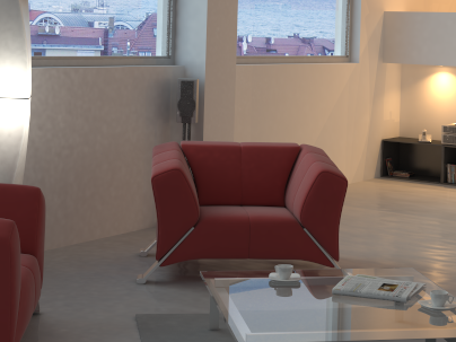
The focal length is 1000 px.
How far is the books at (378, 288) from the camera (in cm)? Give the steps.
Edges: (337, 283), (417, 292)
Real size ≈ 37.2 cm
Size in the image = √((417 - 337)² + (292 - 283)²) = 81 px
Distance = focal length × real size / size in the image = 1000 × 37.2 / 81 = 459.3 cm
